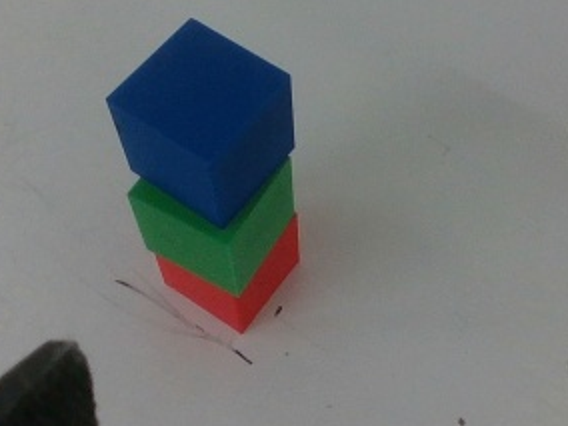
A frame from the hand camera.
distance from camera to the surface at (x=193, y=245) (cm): 39
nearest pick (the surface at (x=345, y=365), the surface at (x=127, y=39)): surface at (x=345, y=365)
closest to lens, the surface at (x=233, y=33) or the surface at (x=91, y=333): surface at (x=91, y=333)
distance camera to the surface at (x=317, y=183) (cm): 50
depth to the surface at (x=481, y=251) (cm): 47
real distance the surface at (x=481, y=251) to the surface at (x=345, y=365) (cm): 10
